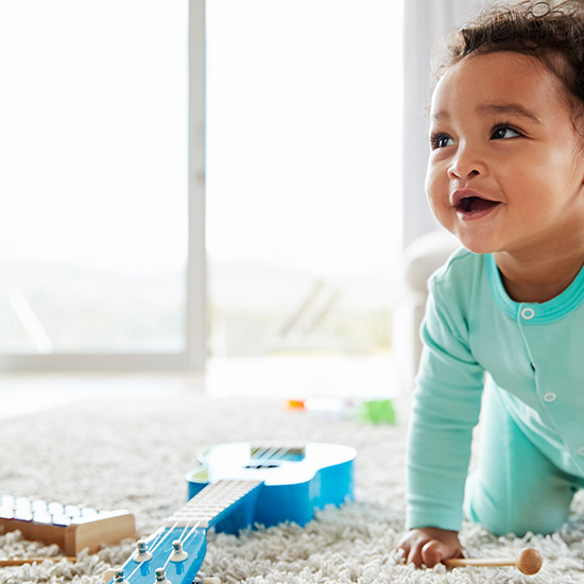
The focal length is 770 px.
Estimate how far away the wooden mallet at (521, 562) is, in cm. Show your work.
Edges: (442, 562), (542, 562)
Actual size: about 8.9 cm
Size in pixels = 542 - 442 = 100 px
Distance from the camera = focal length * actual size / size in pixels = 770 * 8.9 / 100 = 68.5 cm
